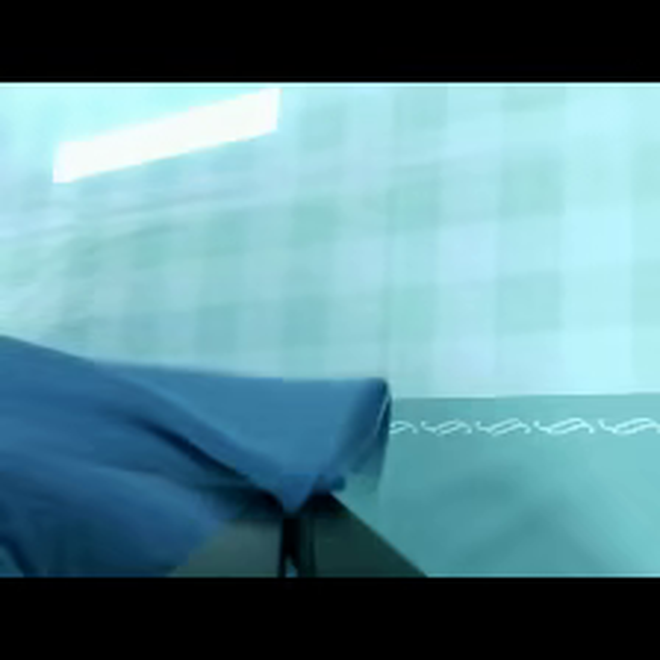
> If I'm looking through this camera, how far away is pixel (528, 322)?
421 mm
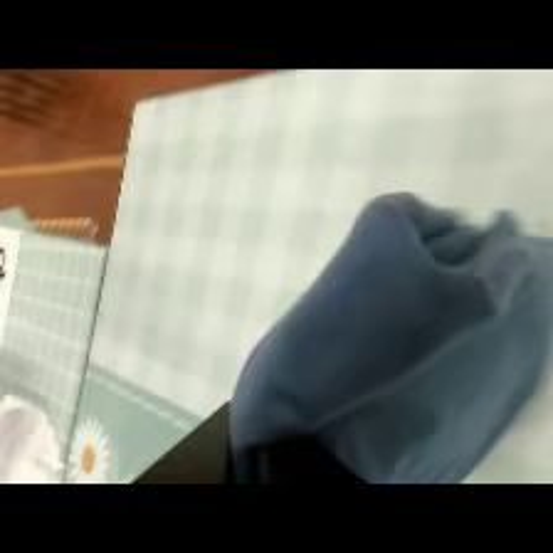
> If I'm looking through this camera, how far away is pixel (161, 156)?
767 mm
